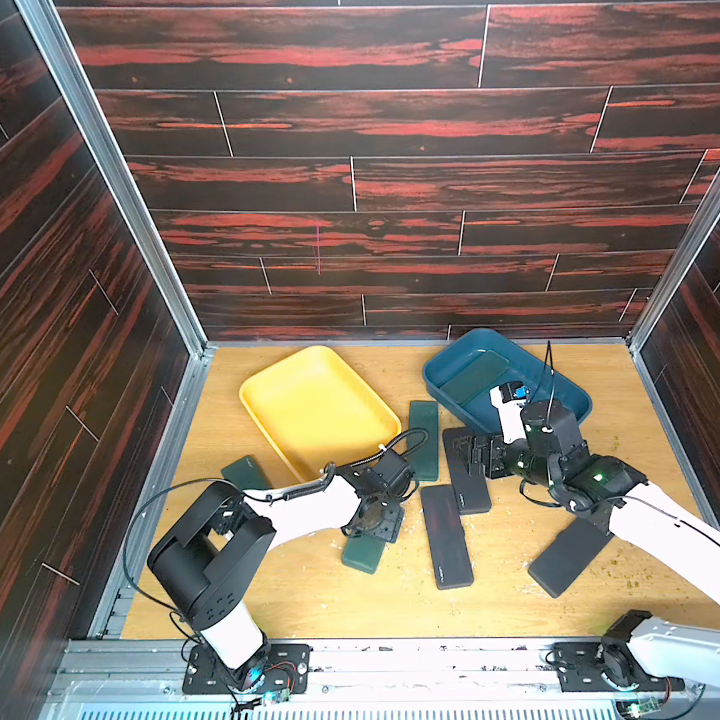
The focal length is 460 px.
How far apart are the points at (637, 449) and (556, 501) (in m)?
0.553
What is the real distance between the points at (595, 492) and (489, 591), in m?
0.393
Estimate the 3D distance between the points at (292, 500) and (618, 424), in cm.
83.5
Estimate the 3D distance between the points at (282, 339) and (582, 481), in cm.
93.4
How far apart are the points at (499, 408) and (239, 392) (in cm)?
60.8
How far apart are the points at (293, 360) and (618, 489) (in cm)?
78.5
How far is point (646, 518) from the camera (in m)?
0.508
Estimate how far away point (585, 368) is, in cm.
117.8
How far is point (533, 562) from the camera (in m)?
0.853
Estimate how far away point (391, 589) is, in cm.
85.0
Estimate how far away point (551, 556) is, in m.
0.857
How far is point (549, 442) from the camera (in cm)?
59.0
